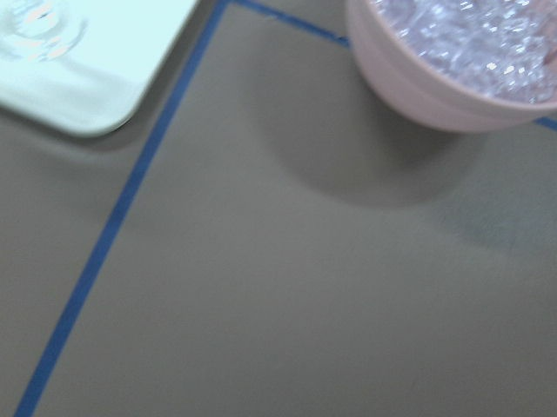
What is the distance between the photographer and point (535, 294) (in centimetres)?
30.4

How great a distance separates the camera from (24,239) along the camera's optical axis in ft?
0.85

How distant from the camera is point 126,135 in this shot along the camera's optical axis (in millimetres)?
290

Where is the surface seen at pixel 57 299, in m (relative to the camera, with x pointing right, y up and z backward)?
(-0.137, -0.055, -0.251)

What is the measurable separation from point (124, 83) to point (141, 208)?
0.326ft

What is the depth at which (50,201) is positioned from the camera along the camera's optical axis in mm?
268

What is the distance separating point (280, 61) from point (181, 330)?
221mm

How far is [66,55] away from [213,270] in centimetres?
19.8

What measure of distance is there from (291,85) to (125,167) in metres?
0.14

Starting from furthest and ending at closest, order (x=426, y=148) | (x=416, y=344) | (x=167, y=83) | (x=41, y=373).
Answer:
1. (x=426, y=148)
2. (x=167, y=83)
3. (x=416, y=344)
4. (x=41, y=373)

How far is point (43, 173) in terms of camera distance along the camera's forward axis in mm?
273

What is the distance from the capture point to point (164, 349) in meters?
0.25

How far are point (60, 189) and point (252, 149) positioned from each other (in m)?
0.13

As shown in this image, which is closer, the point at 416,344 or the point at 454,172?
the point at 416,344

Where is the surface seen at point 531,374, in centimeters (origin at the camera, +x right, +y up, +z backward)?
(18.0, -11.7, -28.7)

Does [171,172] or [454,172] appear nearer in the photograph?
[171,172]

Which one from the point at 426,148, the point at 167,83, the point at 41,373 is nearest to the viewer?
the point at 41,373

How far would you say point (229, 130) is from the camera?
0.30m

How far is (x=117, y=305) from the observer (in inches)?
10.04

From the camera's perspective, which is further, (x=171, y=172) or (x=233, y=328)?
(x=171, y=172)

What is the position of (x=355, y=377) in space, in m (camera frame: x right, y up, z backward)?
(0.051, -0.110, -0.268)

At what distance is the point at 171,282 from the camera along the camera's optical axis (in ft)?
0.87

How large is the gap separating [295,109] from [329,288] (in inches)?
5.58
